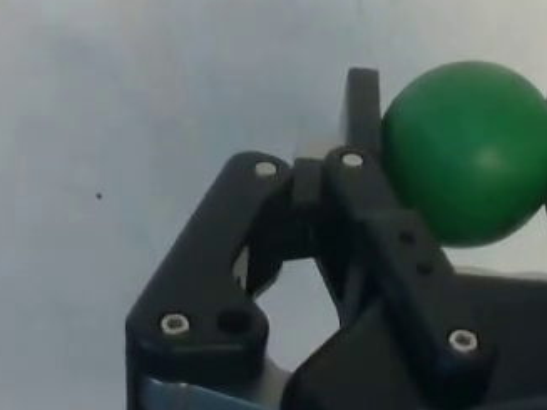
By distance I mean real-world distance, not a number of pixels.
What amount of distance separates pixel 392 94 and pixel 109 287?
0.502 feet

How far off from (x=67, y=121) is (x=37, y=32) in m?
0.04

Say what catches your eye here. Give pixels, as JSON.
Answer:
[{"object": "ball", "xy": [470, 151]}]

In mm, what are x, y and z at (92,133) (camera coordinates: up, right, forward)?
(27, -68, 395)

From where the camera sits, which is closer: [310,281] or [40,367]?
[310,281]

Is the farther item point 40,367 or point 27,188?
point 40,367

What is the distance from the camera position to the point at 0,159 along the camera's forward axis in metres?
0.41

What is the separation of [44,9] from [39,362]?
0.590ft

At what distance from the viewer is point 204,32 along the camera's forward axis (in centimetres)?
36.6

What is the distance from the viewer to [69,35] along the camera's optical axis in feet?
1.21

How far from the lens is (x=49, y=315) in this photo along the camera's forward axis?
1.495ft

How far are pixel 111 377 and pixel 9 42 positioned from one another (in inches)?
6.86

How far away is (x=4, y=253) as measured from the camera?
1.424ft

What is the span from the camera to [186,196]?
411 mm

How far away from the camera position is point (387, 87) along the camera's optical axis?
375 mm

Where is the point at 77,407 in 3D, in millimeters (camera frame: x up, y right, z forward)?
(-98, -94, 493)

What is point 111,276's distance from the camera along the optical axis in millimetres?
440
